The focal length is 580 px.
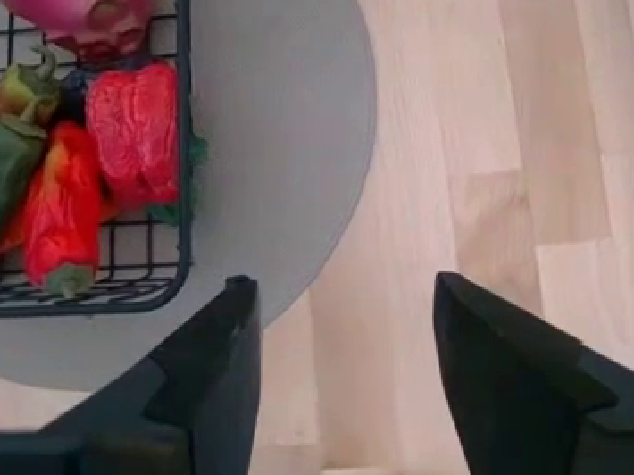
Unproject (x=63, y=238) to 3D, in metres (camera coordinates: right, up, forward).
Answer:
(-0.122, 0.000, 0.273)

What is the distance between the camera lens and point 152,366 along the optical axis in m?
0.070

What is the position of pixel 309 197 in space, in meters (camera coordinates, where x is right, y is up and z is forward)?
(-0.005, 0.026, 0.370)

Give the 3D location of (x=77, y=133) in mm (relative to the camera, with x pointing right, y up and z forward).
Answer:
(-140, 61, 327)

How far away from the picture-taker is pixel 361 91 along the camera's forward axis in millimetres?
376

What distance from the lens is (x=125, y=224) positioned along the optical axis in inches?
14.71

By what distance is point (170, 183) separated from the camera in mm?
316

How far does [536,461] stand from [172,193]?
10.79 inches

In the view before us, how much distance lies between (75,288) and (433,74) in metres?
0.253

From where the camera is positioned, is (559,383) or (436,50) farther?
(436,50)

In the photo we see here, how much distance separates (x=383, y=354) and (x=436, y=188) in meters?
0.108

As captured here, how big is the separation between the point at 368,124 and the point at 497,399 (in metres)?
0.307

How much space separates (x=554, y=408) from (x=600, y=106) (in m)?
0.351

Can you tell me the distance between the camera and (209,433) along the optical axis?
0.065 meters

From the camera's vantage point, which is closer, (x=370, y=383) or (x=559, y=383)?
(x=559, y=383)

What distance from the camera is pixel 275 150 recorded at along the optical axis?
37.5 centimetres

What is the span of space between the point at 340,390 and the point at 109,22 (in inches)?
10.20

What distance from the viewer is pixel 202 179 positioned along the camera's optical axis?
376 millimetres

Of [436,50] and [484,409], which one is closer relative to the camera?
[484,409]

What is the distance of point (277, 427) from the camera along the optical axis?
35.6 centimetres

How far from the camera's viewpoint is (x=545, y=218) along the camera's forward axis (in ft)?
1.187
